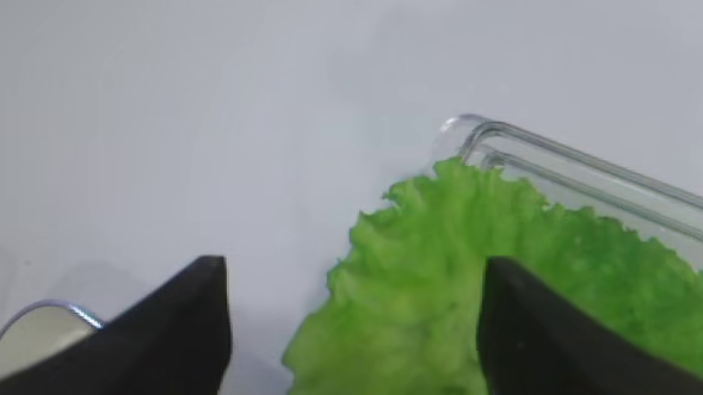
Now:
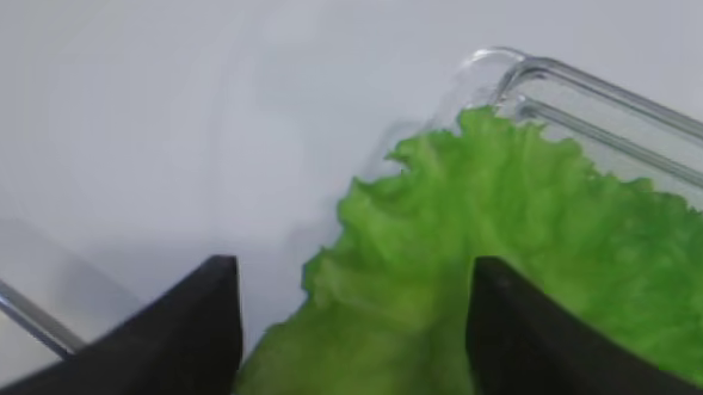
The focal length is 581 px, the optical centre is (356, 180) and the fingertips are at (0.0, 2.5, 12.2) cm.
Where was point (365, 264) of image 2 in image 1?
[370, 272]
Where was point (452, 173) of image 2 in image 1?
[432, 206]
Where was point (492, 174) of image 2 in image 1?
[463, 206]
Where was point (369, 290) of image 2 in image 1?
[374, 292]
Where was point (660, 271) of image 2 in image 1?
[604, 277]
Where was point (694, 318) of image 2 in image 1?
[629, 311]
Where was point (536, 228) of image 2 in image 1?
[502, 245]
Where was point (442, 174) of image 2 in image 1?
[424, 207]
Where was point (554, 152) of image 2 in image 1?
[512, 188]
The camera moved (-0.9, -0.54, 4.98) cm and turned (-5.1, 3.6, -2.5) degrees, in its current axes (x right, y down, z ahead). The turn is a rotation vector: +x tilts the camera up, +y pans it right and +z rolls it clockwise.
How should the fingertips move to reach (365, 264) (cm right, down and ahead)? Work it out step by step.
In image 1: (370, 272)
Lens distortion: small
With the camera's turn undone = (370, 272) rotated by (5.1, -3.6, 2.5) degrees = (331, 219)
Disparity in y = 219 - 264 = -45 px
Pixels from centre = 219 - 180 = 39 px
Depth = (focal length * move down - pixels from centre * move ahead) / disparity = (581 * (-0.54) - 39 * 4.98) / (-45) = (-313.74 - 194.22) / (-45) = -507.96 / (-45) = 11.3 cm
Right of the camera = (x - centre x) * depth / focal length = (365 - 356) * 11.3 / 581 = 0.2 cm
Down from the camera = (y - centre y) * depth / focal length = (264 - 180) * 11.3 / 581 = 1.6 cm
Offset = (right, down, depth) - fingertips = (0.2, 1.6, 11.3) - (0.0, 2.5, 12.2) = (0.2, -0.9, -0.9) cm
Between the fingers? maybe
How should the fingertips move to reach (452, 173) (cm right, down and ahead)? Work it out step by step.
In image 1: (432, 206)
Lens distortion: small
With the camera's turn undone = (432, 206) rotated by (5.1, -3.6, 2.5) degrees = (395, 157)
Disparity in x = 395 - 452 = -57 px
Pixels from centre = 395 - 356 = 39 px
Depth = (focal length * move right - pixels from centre * move ahead) / disparity = (581 * (-0.9) - 39 * 4.98) / (-57) = (-522.9 - 194.22) / (-57) = -717.12 / (-57) = 12.6 cm
Right of the camera = (x - centre x) * depth / focal length = (452 - 356) * 12.6 / 581 = 2.1 cm
Down from the camera = (y - centre y) * depth / focal length = (173 - 180) * 12.6 / 581 = -0.2 cm
Offset = (right, down, depth) - fingertips = (2.1, -0.2, 12.6) - (0.0, 2.5, 12.2) = (2.1, -2.7, 0.4) cm
Between the fingers? no
